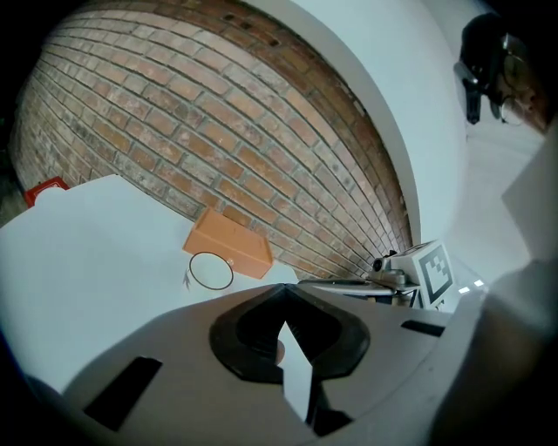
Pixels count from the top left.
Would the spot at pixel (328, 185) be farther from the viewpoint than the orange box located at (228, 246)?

Yes.

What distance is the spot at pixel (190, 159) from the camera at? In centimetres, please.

Maybe 30.7 cm.

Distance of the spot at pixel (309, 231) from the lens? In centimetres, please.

52.1 cm.

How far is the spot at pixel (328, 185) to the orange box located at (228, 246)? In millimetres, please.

Just about 387 mm.

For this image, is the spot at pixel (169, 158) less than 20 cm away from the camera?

No.

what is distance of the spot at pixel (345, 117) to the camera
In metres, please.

0.359 m.

